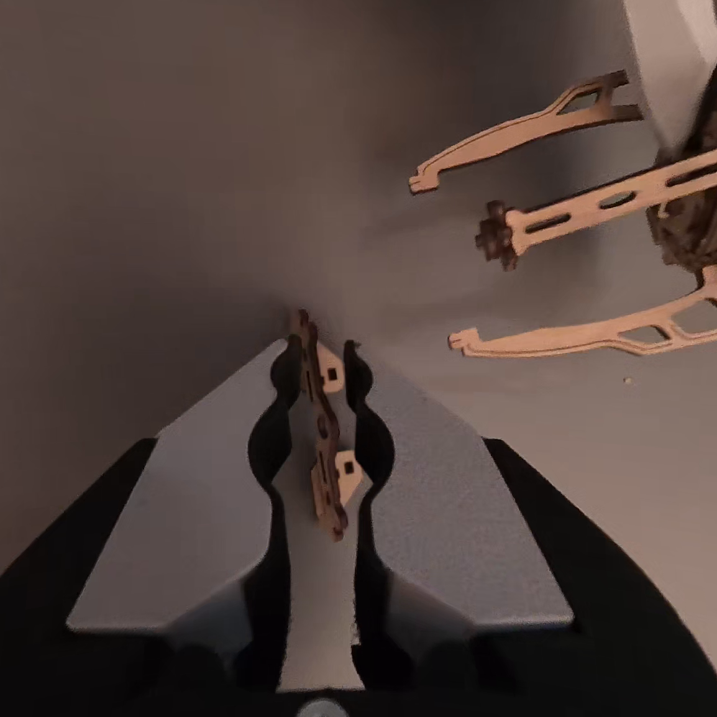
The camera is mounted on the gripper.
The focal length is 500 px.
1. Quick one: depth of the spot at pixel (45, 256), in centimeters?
About 16.7cm from the camera.
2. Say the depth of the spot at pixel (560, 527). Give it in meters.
Roughly 0.078m.
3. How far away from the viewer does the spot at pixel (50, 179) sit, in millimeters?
168mm, roughly.
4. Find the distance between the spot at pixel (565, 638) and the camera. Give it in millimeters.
That's 63mm.
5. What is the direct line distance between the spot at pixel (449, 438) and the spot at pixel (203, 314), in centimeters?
Somewhere around 10.8cm.
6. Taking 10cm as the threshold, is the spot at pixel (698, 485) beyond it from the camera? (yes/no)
Yes.
